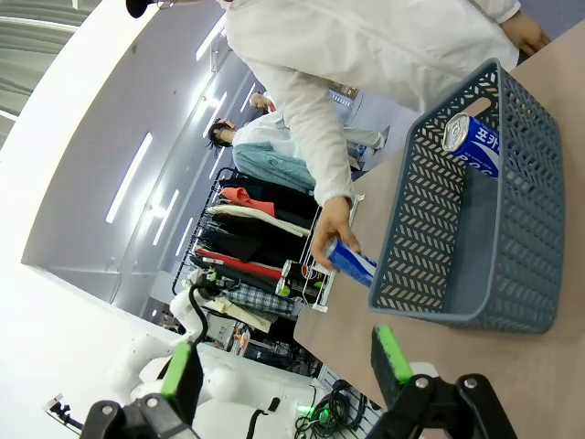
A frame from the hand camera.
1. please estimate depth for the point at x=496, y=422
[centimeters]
7.8 centimeters.
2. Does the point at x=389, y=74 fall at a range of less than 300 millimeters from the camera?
No.
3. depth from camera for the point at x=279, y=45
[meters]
0.629 meters.
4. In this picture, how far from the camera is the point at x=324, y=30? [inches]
22.6 inches.
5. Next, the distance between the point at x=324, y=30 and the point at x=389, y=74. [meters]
0.161 meters.
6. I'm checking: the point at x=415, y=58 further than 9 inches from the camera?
Yes.
